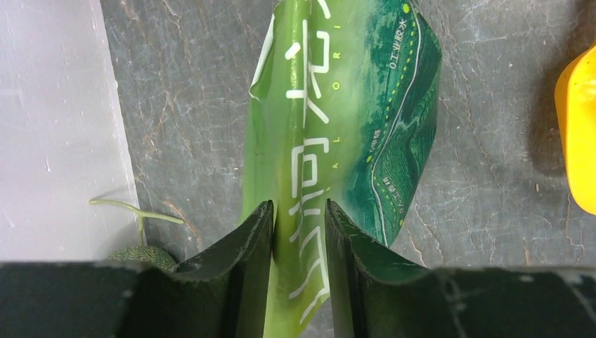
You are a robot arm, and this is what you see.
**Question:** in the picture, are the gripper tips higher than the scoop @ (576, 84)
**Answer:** No.

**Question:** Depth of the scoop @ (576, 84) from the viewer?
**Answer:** Approximately 20.7 cm.

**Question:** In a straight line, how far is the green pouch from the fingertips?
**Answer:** It measures 4.9 cm.

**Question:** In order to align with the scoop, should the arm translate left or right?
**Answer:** For the scoop, it's right.

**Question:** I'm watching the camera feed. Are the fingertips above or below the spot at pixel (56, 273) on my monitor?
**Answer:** In the photo, the fingertips are above the spot at pixel (56, 273).

